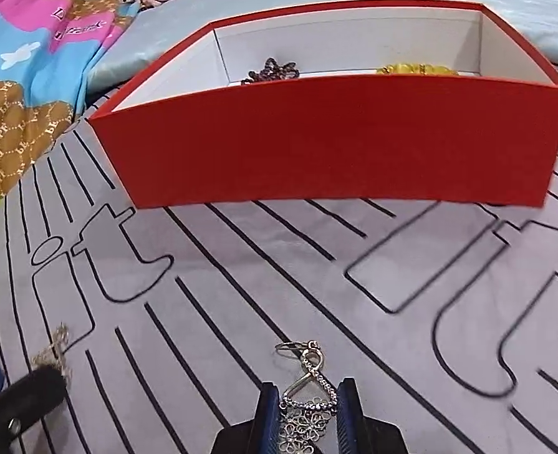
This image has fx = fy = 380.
[INFO] depth at the spot at pixel 485,225: 16 centimetres.
[INFO] camera proximity the spot at pixel 443,153 vs the spot at pixel 274,59: The spot at pixel 443,153.
[INFO] the spot at pixel 187,115 distance from lens: 17 centimetres.
[INFO] range to the spot at pixel 249,147: 18 centimetres.
[INFO] distance from camera to the spot at pixel 274,231: 18 centimetres.
[INFO] camera range to the spot at pixel 547,68: 14 centimetres.
[INFO] dist the spot at pixel 443,153 to the spot at pixel 274,59: 21 centimetres.
